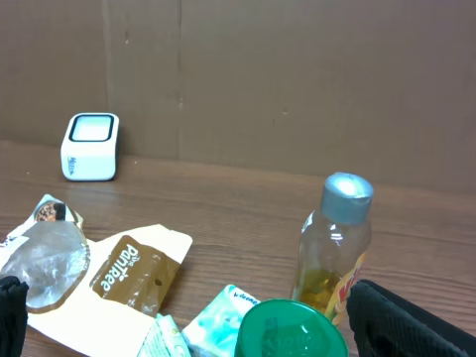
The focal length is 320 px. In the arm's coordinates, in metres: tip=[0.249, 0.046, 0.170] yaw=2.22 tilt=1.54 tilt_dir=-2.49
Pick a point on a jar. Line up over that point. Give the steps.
Jar: pixel (293, 330)
Where the gripper would land: below the picture
Gap right in the picture ≈ 0.065 m
Gap up in the picture ≈ 0.069 m
Picture right, in the arm's axes = (cos(yaw), sin(yaw)) = (cos(2.22), sin(2.22)) = (-0.605, 0.797)
Picture up, in the arm's axes = (-sin(yaw), cos(yaw)) = (-0.797, -0.605)
Move = gap right * picture right + gap up * picture up = 0.065 * (-0.605, 0.797) + 0.069 * (-0.797, -0.605) = (-0.094, 0.010) m
Goal = tip + move = (0.249, 0.046) + (-0.094, 0.010) = (0.155, 0.056) m
Length of the move = sqrt((-0.094)^2 + 0.010^2) = 0.095 m
Lined up to begin with (within 0.02 m)? 0.095 >= 0.02, so no
